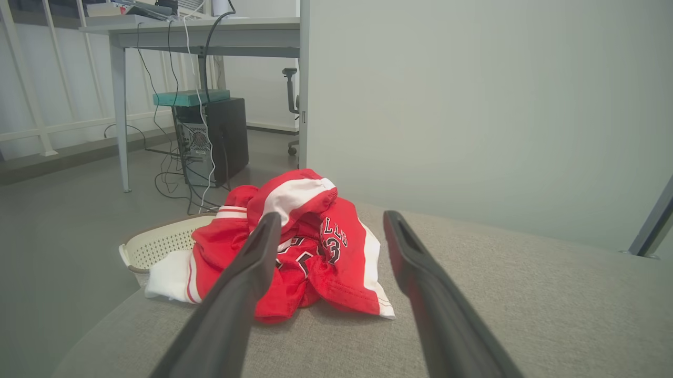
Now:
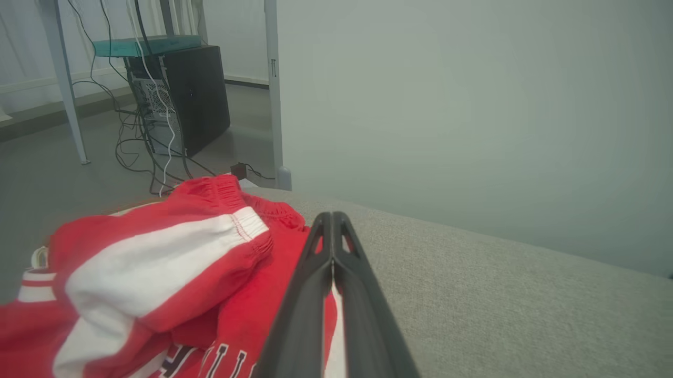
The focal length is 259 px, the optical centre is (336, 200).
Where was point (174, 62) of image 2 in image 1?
[212, 110]
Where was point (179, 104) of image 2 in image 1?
[214, 143]
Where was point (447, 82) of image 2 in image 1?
[430, 125]
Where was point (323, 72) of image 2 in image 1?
[343, 119]
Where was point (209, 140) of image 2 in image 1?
[232, 174]
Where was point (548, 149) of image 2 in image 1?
[504, 169]
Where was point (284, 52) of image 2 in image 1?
[315, 106]
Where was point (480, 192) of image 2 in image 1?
[460, 203]
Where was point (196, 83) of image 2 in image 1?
[227, 126]
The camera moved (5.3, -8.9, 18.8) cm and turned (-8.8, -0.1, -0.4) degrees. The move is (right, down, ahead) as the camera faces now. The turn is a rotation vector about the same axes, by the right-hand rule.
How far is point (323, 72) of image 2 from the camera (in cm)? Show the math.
Same point in image 1: (343, 119)
Lens distortion: small
With the camera's turn undone = (343, 119) rotated by (8.8, 0.1, 0.4) degrees = (345, 73)
Parallax in x = 345 − 323 = 22 px
Pixels from centre = 345 − 336 = 9 px
Depth = (focal length × move right − pixels from centre × move ahead) ÷ parallax = (259 × 5.3 − 9 × 18.8) ÷ 22 = (1372.7 − 169.2) ÷ 22 = 1203.5 ÷ 22 = 54.7 cm
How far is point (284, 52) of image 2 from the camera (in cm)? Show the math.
Same point in image 1: (315, 106)
Lens distortion: small
With the camera's turn undone = (315, 106) rotated by (8.8, 0.1, 0.4) degrees = (315, 58)
Parallax in x = 315 − 284 = 31 px
Pixels from centre = 315 − 336 = -21 px
Depth = (focal length × move right − pixels from centre × move ahead) ÷ parallax = (259 × 5.3 − (-21) × 18.8) ÷ 31 = (1372.7 − (-394.8)) ÷ 31 = 1767.5 ÷ 31 = 57.0 cm
